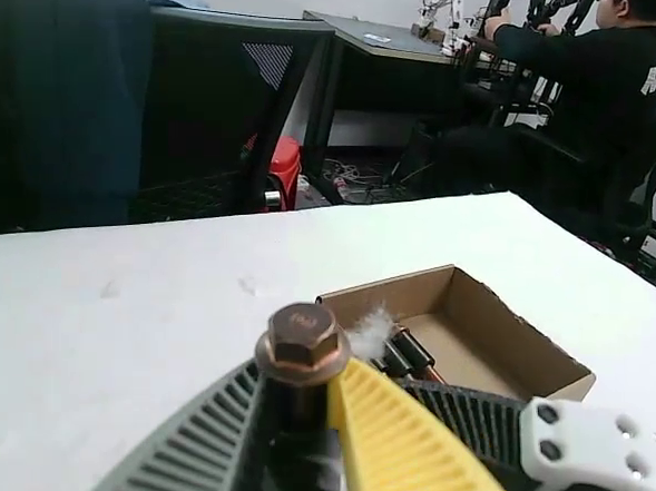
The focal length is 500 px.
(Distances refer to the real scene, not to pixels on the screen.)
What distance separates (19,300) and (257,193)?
0.473 m

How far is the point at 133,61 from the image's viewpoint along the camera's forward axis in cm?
47.0

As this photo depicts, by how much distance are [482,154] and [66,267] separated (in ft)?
4.950

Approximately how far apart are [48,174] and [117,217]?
0.240ft

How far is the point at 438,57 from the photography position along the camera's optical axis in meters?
1.878

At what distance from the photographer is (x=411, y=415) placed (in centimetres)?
8.9

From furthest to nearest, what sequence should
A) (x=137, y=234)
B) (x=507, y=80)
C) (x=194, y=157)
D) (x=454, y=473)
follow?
(x=507, y=80) → (x=194, y=157) → (x=137, y=234) → (x=454, y=473)

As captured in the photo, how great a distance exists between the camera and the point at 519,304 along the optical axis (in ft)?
1.667

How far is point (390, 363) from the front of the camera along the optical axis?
380 millimetres

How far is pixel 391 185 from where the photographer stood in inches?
91.78

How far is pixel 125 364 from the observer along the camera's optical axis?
13.61 inches

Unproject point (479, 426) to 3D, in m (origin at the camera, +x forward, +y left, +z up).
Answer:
(0.140, -0.042, -0.051)

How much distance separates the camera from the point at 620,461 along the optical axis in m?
0.127

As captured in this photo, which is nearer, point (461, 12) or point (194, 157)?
point (194, 157)

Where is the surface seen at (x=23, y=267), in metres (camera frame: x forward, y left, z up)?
(0.410, 0.246, -0.018)

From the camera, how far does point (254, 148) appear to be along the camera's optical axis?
0.763 m

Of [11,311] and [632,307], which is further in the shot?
[632,307]

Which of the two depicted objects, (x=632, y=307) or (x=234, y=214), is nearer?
(x=632, y=307)

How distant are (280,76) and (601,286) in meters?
0.475

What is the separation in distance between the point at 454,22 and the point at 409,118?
0.546m

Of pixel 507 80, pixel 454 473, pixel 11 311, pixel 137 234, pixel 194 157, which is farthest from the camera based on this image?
pixel 507 80

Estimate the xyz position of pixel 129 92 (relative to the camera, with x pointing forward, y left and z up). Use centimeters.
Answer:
(47.8, 18.6, 14.3)

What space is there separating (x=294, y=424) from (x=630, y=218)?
6.017 ft
